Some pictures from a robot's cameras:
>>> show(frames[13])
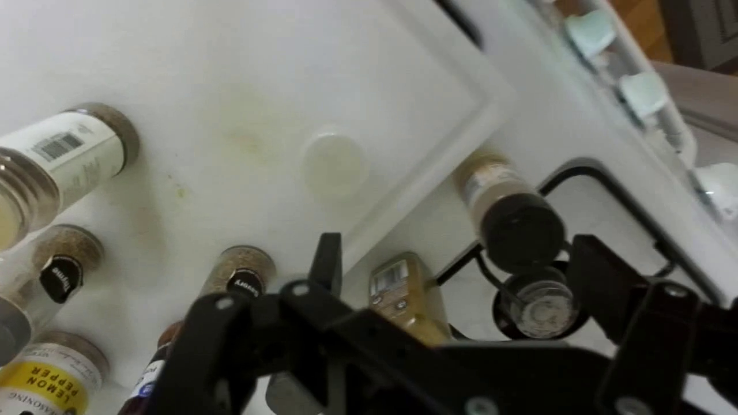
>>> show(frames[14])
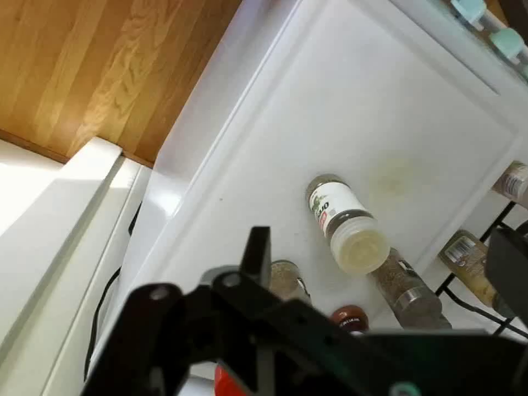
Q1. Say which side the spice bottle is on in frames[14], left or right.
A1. right

